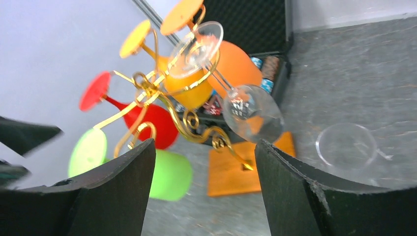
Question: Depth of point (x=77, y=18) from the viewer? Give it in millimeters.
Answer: That's 706 millimetres.

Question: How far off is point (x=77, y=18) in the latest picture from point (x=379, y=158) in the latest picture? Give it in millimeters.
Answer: Approximately 906 millimetres.

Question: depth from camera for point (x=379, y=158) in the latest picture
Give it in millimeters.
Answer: Roughly 369 millimetres from the viewpoint.

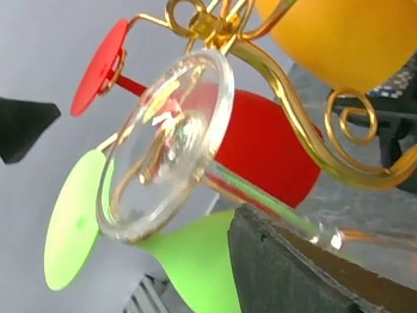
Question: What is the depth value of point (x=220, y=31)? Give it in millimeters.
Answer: Its depth is about 244 millimetres.

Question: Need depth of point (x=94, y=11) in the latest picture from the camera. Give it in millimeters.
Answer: Maybe 788 millimetres.

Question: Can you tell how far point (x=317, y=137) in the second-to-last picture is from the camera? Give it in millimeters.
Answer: I'd say 447 millimetres.

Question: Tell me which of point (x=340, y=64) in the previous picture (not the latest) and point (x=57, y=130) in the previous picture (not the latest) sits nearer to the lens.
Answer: Point (x=57, y=130) in the previous picture (not the latest) is closest.

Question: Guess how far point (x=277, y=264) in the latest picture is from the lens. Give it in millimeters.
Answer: Close to 112 millimetres.

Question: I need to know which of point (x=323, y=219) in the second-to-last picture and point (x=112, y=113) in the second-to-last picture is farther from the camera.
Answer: It's point (x=112, y=113) in the second-to-last picture.

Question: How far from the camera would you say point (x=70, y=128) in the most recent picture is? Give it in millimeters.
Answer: Its depth is about 814 millimetres.

